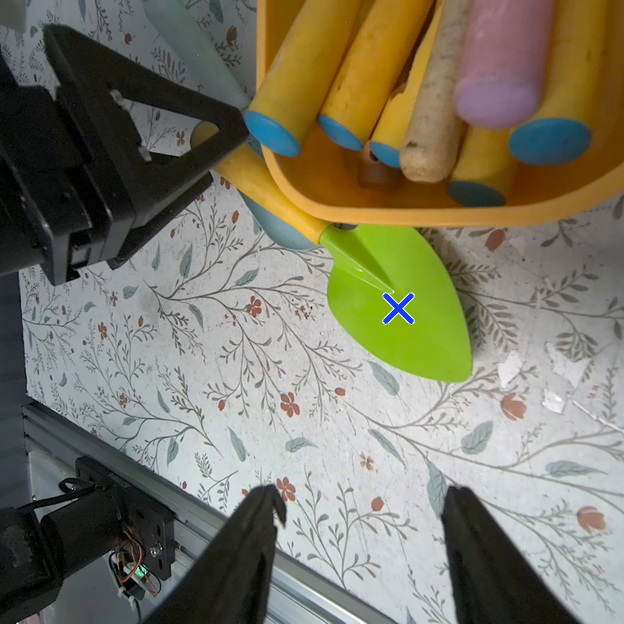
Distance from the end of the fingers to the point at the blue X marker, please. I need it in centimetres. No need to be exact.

I'd put it at 12 cm.

